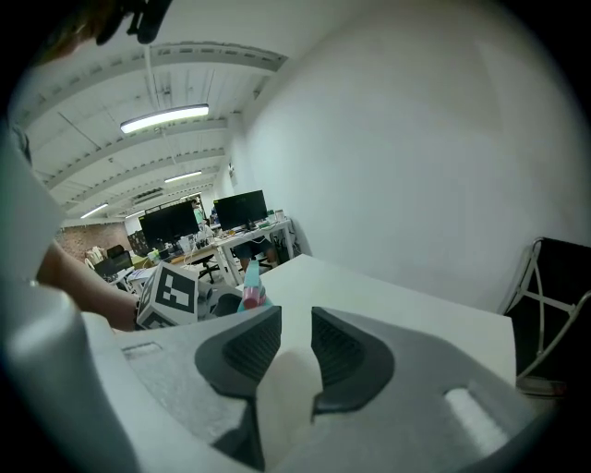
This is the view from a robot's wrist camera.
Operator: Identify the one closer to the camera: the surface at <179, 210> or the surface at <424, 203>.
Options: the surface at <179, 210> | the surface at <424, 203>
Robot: the surface at <424, 203>
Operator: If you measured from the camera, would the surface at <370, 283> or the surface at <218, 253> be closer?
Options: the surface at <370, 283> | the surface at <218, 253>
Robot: the surface at <370, 283>
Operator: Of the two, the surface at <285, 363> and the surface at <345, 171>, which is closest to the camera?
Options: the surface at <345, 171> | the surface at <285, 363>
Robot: the surface at <285, 363>
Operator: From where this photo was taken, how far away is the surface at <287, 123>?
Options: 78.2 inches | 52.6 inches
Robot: 52.6 inches
